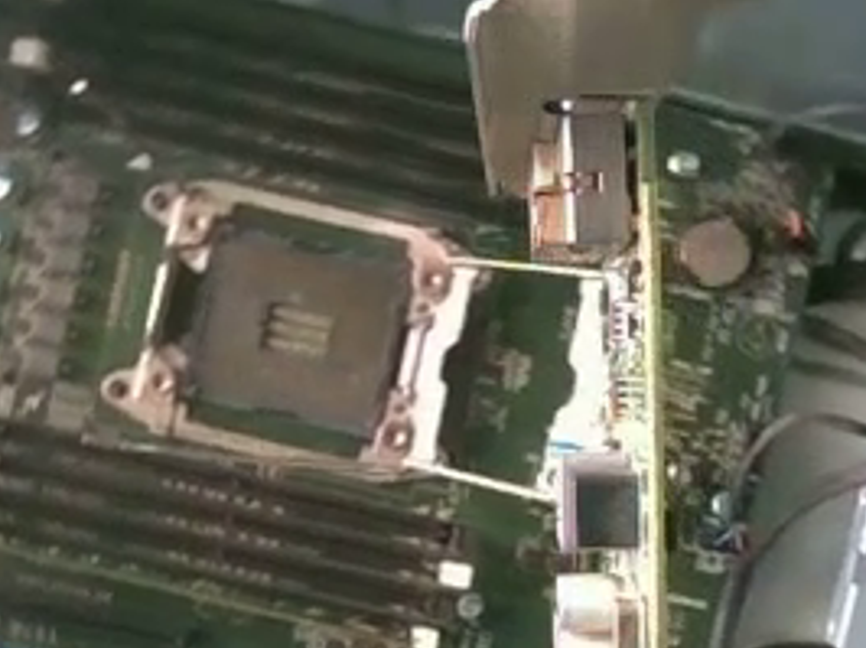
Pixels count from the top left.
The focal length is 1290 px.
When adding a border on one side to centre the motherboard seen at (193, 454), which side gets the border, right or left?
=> Left.
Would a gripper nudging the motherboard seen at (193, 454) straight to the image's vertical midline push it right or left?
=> Right.
